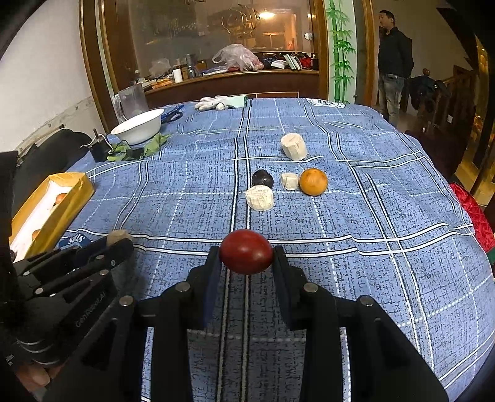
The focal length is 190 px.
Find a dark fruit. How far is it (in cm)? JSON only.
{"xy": [262, 177], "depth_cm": 21.4}
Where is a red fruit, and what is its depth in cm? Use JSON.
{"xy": [246, 253], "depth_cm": 10.4}
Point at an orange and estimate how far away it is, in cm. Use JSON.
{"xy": [313, 182], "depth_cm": 19.2}
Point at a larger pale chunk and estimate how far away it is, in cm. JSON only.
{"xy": [293, 143], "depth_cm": 24.8}
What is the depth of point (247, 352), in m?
0.099
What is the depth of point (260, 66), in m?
0.719
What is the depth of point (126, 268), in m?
0.156
